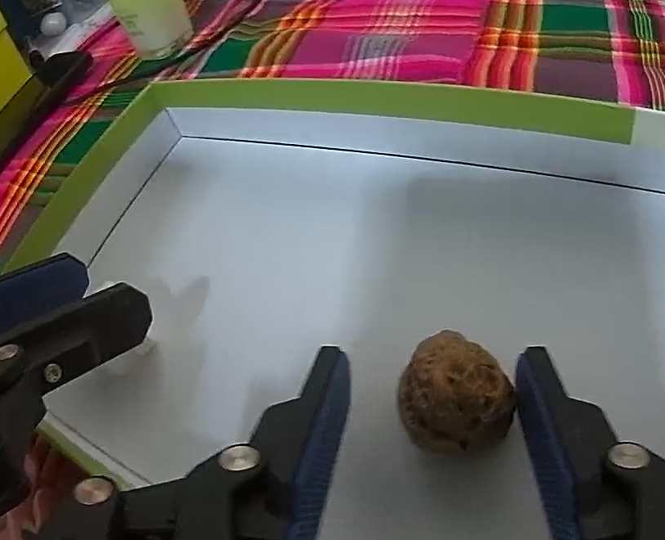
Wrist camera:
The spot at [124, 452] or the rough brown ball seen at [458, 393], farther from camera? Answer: I think the spot at [124, 452].
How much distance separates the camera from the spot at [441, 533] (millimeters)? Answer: The spot at [441, 533] sits about 111 millimeters away.
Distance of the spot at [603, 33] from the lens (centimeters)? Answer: Its depth is about 20.5 centimeters.
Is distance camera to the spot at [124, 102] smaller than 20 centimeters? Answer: No.
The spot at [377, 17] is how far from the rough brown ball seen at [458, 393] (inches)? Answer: 9.1 inches or so.
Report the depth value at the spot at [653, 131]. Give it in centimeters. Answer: Around 12.5 centimeters.
